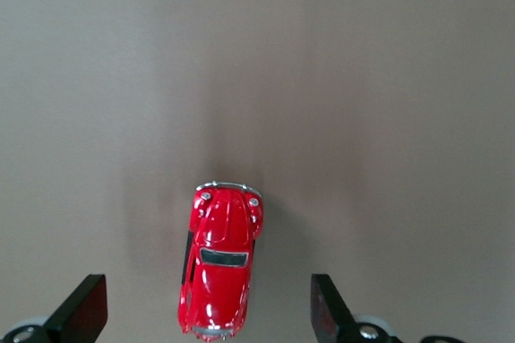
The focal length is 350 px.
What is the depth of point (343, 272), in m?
0.25
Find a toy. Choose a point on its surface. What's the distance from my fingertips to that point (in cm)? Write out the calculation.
Where the fingertips would meet: at (209, 282), depth ≈ 16.4 cm
Toy: at (220, 262), depth ≈ 20.0 cm
Ahead = object depth - fingertip depth = 20.0 - 16.4 = 3.6 cm
Right of the fingertips ≈ 0.4 cm
Down from the fingertips ≈ 0.2 cm
Distance = sqrt(ahead^2 + right^2 + down^2) = sqrt(3.6^2 + 0.4^2 + 0.2^2) = 3.6 cm
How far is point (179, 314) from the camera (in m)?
0.22
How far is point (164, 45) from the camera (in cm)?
22.1
